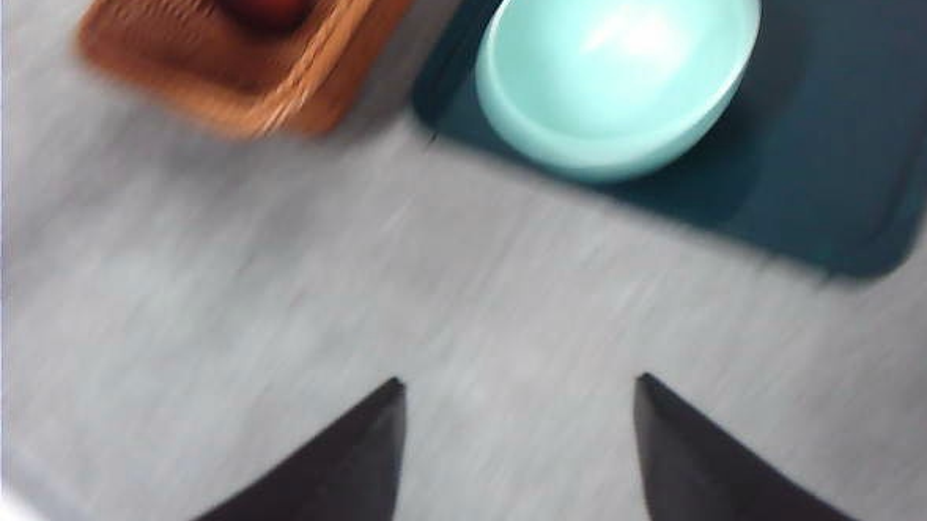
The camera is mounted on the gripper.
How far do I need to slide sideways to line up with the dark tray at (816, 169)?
right by 13.4 cm
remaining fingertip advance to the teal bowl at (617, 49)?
around 27.5 cm
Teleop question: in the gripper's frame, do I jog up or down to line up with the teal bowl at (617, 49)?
up
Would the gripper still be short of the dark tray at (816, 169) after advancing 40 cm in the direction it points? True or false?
false
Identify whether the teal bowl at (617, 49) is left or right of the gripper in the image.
right
